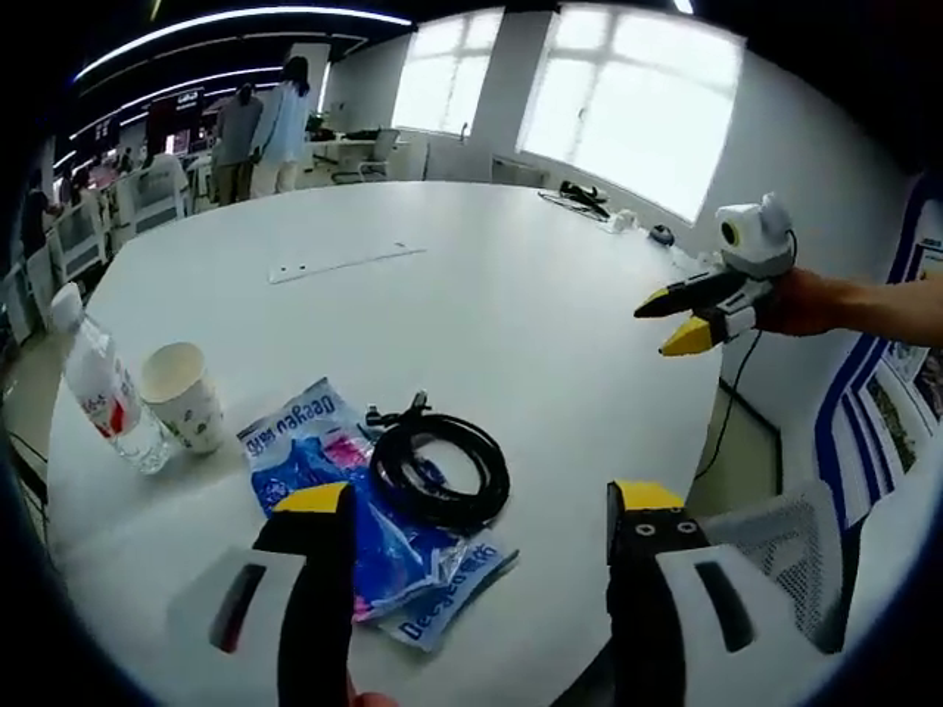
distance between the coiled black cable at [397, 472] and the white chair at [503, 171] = 236.2cm
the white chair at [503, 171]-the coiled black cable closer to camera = The coiled black cable
